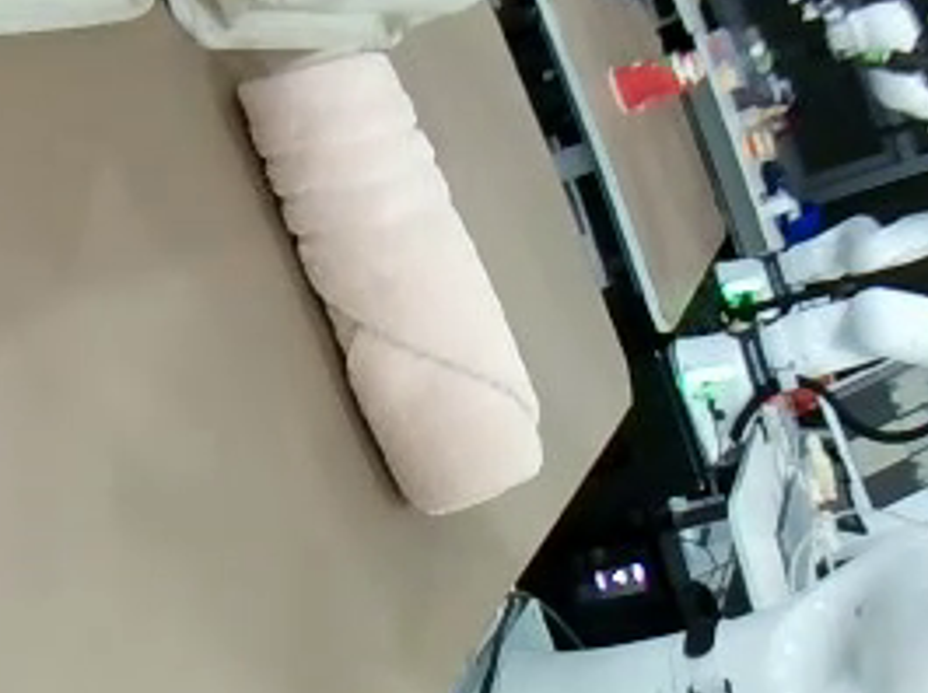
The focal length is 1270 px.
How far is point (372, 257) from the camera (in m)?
0.547
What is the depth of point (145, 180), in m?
0.473
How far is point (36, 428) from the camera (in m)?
0.383
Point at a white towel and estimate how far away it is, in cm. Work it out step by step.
Location: (439, 379)
Endpoints: (315, 69), (487, 498)
Size in the image = √((487 - 315)² + (498 - 69)²) = 462 px
True size ≈ 20.6 cm
Distance from the camera = focal length × true size / size in the image = 1270 × 20.6 / 462 = 56.6 cm
